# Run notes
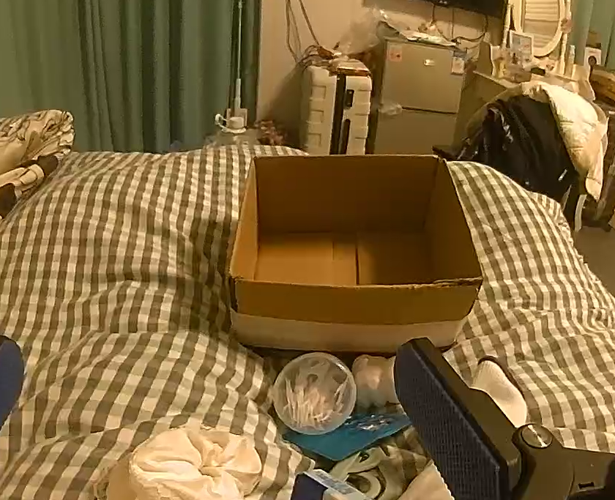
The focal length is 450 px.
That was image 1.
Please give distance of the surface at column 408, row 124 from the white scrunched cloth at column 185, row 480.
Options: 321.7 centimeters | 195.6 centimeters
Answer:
195.6 centimeters
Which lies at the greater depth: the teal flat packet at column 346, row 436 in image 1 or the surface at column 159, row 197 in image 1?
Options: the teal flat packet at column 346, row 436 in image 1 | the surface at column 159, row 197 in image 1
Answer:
the surface at column 159, row 197 in image 1
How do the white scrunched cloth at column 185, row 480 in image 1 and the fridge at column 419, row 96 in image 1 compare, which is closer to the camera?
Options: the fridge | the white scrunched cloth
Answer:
the white scrunched cloth
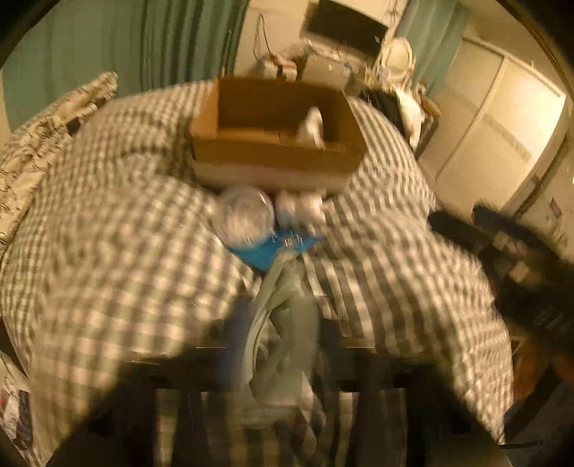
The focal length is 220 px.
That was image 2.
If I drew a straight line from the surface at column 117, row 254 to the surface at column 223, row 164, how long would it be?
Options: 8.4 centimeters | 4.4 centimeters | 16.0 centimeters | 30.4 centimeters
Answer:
16.0 centimeters
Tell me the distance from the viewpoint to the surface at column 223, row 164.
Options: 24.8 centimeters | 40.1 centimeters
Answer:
24.8 centimeters
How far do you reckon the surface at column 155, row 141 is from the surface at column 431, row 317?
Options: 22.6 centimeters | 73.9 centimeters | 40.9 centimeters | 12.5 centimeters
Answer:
40.9 centimeters
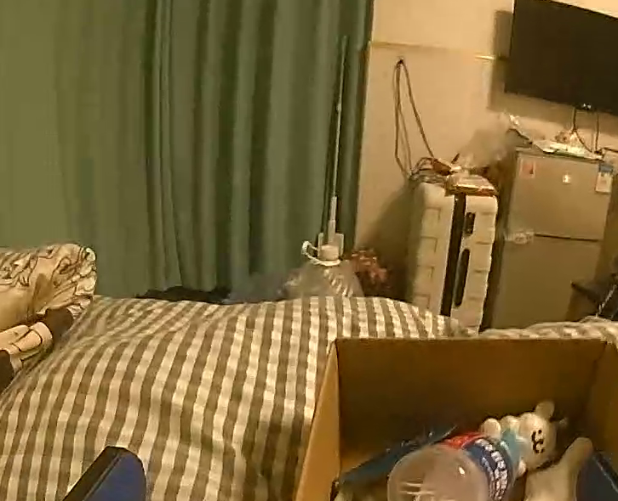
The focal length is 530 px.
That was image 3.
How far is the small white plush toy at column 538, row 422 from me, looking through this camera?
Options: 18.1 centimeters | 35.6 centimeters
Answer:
35.6 centimeters
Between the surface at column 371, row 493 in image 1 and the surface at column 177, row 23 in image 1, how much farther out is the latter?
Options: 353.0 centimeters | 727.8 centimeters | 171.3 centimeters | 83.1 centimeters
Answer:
171.3 centimeters
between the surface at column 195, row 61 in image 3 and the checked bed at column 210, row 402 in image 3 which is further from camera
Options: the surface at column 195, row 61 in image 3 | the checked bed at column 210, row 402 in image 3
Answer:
the surface at column 195, row 61 in image 3
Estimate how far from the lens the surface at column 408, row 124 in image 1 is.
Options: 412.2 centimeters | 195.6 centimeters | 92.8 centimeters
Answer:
195.6 centimeters
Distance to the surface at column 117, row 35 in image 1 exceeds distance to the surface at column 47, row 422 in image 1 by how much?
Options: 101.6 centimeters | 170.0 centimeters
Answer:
170.0 centimeters
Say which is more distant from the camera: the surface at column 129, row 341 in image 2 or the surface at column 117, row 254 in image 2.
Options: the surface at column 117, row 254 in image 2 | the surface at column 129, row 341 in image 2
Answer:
the surface at column 117, row 254 in image 2
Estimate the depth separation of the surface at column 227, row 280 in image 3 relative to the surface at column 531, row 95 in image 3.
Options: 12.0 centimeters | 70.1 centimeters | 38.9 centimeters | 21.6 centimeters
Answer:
38.9 centimeters
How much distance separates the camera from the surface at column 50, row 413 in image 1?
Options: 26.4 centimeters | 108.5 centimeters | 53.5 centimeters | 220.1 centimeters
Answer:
26.4 centimeters
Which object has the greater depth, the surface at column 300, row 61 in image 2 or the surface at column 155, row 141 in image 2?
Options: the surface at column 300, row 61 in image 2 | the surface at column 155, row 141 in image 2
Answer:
the surface at column 300, row 61 in image 2
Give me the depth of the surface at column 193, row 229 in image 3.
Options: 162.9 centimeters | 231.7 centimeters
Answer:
231.7 centimeters
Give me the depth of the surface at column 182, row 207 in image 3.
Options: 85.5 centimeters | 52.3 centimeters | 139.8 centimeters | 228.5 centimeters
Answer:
228.5 centimeters
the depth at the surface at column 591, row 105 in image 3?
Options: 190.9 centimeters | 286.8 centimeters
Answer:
190.9 centimeters
